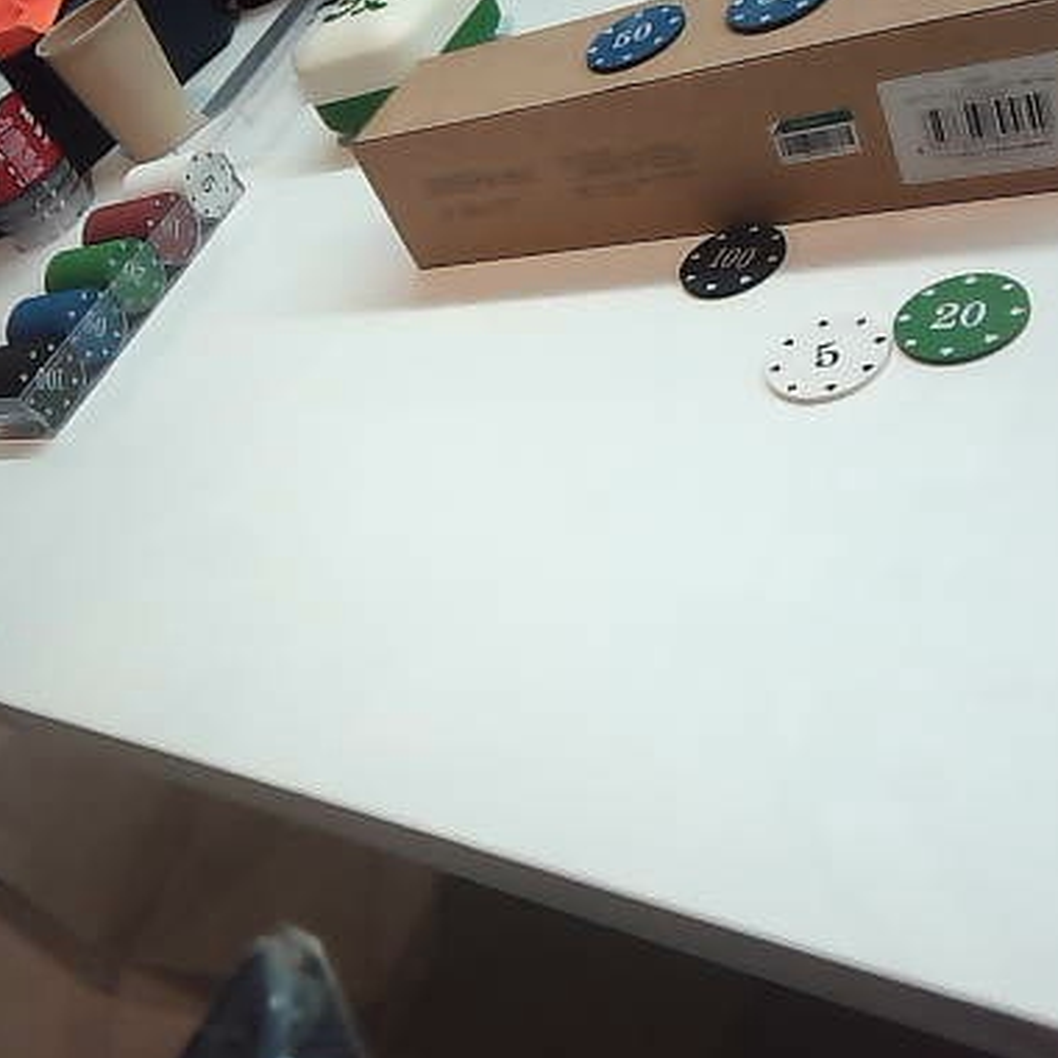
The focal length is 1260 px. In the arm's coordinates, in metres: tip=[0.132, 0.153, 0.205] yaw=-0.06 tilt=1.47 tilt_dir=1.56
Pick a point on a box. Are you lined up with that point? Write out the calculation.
Box: at (778, 79)
Going straight down, the gripper lands: below the picture
Offset right in the picture: about 0.078 m
Offset up in the picture: about 0.364 m
Picture right, in the arm's axes = (cos(yaw), sin(yaw)) = (cos(-0.06), sin(-0.06)) = (0.998, -0.060)
Picture up, in the arm's axes = (-sin(yaw), cos(yaw)) = (0.060, 0.998)
Move = offset right * picture right + offset up * picture up = 0.078 * (0.998, -0.060) + 0.364 * (0.060, 0.998) = (0.100, 0.359) m
New position = tip + move = (0.132, 0.153) + (0.100, 0.359) = (0.232, 0.512) m
Length of the move = sqrt(0.100^2 + 0.359^2) = 0.373 m
Lined up (within 0.02 m)? 0.373 >= 0.02, so no
